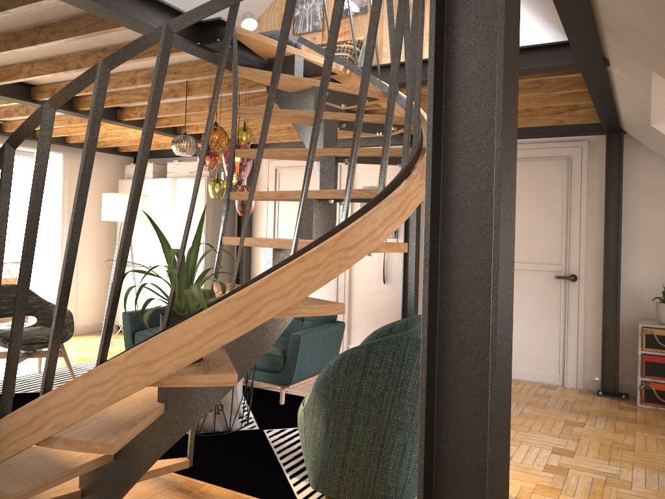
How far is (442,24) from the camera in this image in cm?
110

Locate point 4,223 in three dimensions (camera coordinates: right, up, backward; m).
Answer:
(-1.23, 0.00, -2.16)

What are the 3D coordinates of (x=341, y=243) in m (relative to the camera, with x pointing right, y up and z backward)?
(0.03, -0.07, -2.09)

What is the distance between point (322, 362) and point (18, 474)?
290 centimetres

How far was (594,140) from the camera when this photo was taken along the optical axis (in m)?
5.35

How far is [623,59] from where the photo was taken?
115 inches

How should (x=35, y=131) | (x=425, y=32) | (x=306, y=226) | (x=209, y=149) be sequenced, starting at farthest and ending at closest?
(x=35, y=131) → (x=425, y=32) → (x=209, y=149) → (x=306, y=226)

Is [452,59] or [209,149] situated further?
[209,149]

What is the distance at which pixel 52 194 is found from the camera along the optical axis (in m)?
6.91

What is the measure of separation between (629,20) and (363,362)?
1853 millimetres

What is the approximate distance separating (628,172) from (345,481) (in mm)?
3940

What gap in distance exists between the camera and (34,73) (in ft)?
12.9

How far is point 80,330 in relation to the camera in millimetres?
7342

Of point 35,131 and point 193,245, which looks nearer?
point 193,245

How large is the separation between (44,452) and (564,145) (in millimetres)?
4873

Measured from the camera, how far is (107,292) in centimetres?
771

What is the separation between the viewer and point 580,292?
17.5ft

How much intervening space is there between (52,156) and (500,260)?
7005mm

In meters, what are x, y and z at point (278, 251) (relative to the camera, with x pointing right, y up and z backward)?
(-0.23, -0.12, -2.50)

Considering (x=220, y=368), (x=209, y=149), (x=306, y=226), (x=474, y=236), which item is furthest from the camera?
(x=209, y=149)

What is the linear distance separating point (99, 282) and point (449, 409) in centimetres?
731

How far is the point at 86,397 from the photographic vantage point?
1.89 metres

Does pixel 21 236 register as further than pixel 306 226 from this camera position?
Yes
